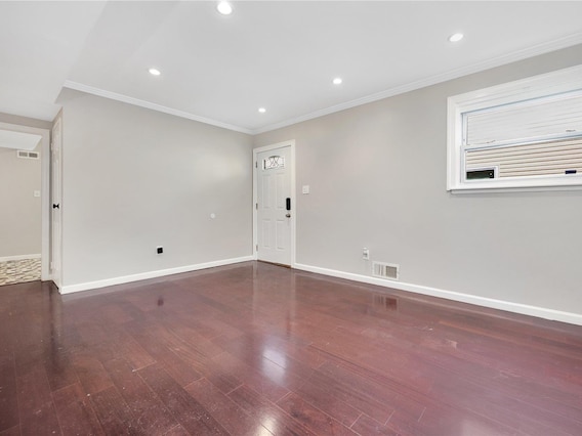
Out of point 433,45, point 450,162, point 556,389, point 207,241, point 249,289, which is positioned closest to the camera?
point 556,389

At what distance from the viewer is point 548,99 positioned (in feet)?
7.93

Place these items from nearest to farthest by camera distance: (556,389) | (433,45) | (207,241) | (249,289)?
(556,389)
(433,45)
(249,289)
(207,241)

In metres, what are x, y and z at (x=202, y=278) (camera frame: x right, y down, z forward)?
(-1.31, 0.91, 4.02)

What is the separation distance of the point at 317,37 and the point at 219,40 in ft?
2.89

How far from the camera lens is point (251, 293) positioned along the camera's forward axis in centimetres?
335

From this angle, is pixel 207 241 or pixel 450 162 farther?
pixel 207 241

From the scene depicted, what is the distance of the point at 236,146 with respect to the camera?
5108 millimetres

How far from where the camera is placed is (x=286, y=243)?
4.81 metres

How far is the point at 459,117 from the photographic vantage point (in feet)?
9.54

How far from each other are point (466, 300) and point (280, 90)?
11.1 ft

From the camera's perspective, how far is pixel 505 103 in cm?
263

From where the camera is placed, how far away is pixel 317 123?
4257 millimetres

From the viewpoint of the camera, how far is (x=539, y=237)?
2428 mm

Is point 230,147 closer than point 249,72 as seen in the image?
No

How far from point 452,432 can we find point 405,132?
3.03 m

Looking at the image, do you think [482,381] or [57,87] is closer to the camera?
[482,381]

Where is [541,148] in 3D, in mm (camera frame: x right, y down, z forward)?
(2438, -672, 2453)

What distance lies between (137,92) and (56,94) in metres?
0.83

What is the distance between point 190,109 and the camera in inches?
164

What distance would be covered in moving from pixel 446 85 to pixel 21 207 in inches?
319

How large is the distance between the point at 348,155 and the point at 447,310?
237 centimetres

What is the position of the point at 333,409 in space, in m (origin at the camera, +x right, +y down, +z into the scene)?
(0.23, 1.02, 1.39)
